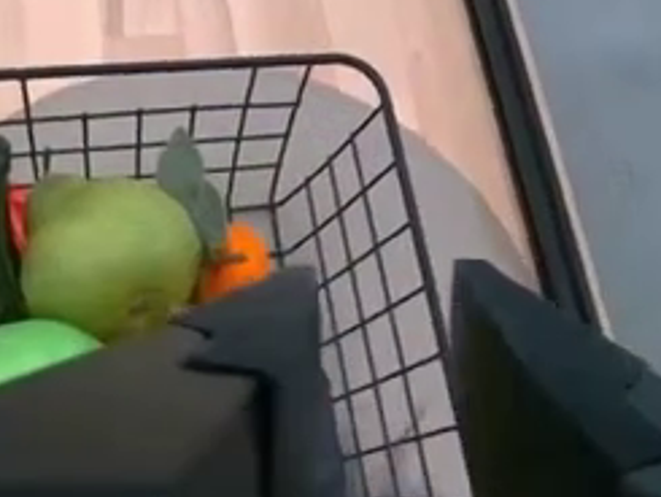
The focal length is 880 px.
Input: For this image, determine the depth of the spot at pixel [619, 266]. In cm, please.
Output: Depth: 138.4 cm.
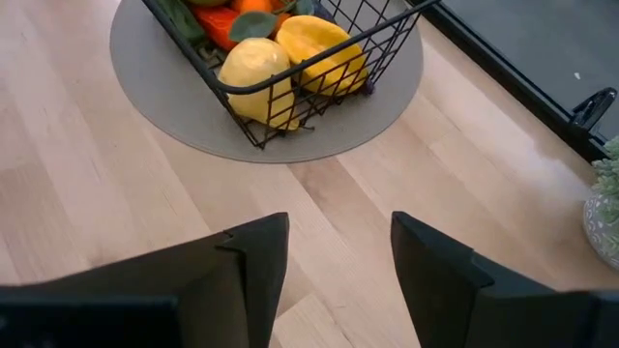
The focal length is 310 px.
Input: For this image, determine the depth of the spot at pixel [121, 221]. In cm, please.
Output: Depth: 26.9 cm.
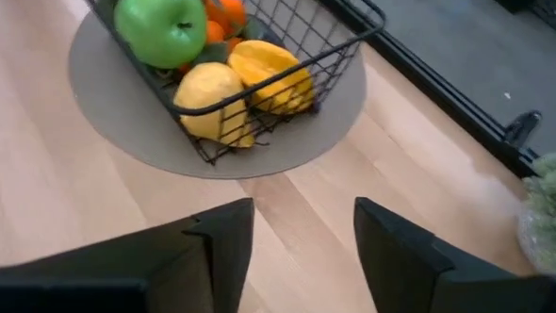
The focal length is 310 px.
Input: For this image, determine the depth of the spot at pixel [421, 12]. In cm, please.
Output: Depth: 188.3 cm.
